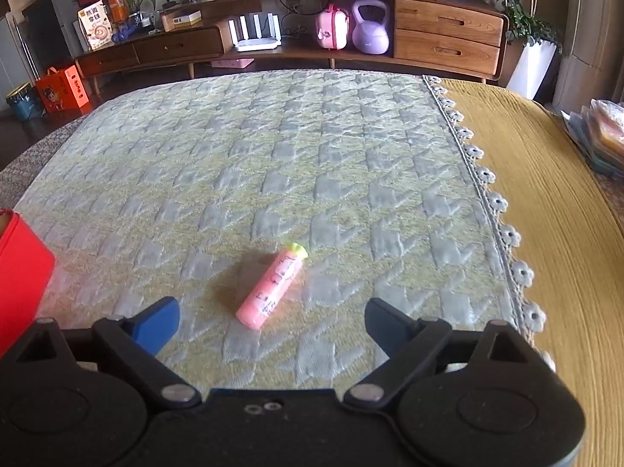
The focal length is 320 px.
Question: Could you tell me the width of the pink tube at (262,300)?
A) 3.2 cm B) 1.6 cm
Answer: B)

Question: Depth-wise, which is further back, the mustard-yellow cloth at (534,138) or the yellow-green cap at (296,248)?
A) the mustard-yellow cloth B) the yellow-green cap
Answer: A)

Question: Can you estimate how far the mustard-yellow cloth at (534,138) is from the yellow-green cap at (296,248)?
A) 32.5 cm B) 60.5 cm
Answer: A)

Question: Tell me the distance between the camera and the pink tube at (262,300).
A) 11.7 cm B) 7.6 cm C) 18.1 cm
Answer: C)

